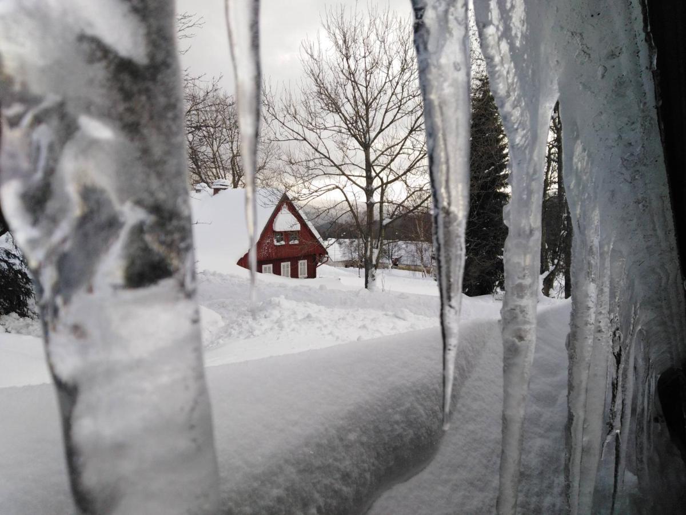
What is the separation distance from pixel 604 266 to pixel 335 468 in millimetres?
908

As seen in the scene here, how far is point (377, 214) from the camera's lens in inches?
500

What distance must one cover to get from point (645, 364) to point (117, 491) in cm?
145

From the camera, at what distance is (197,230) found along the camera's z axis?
13766 mm

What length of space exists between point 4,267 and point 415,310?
7.65 m

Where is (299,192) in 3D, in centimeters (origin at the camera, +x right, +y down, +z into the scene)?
(-129, -193, 1145)

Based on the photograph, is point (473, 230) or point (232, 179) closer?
point (473, 230)

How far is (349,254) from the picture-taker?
24938mm

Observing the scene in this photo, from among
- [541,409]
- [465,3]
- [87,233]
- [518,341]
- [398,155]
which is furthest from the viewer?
[398,155]

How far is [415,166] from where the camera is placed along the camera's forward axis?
1062 centimetres

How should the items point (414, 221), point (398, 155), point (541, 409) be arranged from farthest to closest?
point (414, 221)
point (398, 155)
point (541, 409)

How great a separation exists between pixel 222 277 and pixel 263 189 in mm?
3108

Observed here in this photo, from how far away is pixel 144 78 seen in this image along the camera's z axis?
1.21ft

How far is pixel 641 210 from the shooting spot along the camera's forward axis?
924mm

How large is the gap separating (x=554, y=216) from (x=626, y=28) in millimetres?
4157

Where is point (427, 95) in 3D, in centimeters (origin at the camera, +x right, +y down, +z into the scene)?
(13, -25, 60)

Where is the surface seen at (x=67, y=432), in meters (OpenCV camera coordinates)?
(-0.27, 0.17, 0.38)

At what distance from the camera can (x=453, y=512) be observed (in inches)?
35.6

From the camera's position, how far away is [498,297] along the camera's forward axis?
38.3 feet

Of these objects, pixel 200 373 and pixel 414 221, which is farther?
pixel 414 221

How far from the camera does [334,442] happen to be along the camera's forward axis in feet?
2.67

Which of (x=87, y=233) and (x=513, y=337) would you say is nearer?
(x=87, y=233)

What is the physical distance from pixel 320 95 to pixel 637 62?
34.3 feet
